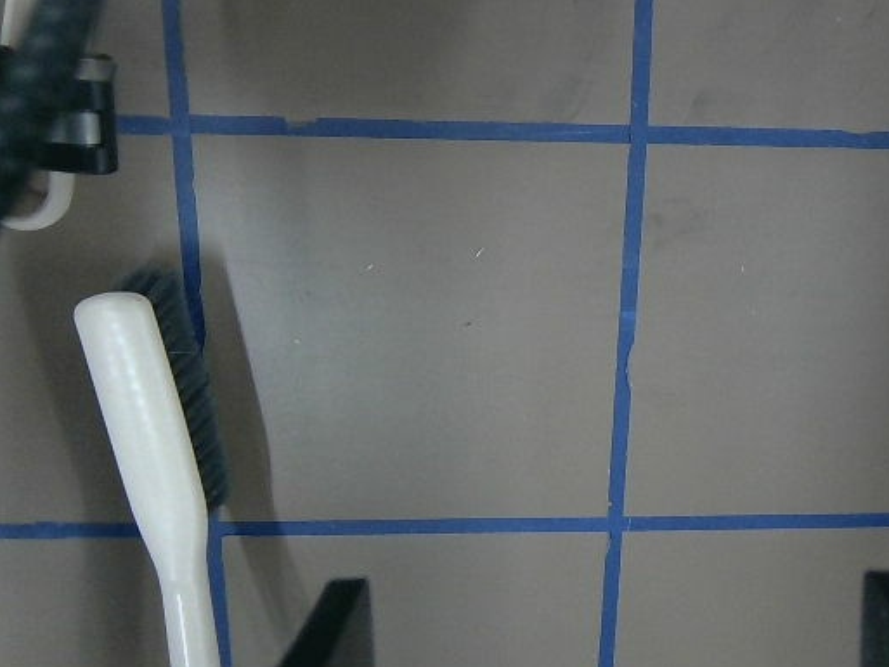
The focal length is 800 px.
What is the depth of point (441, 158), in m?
0.436
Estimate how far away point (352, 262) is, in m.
0.447
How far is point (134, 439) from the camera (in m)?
0.404
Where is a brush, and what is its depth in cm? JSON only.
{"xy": [141, 347], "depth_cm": 39.3}
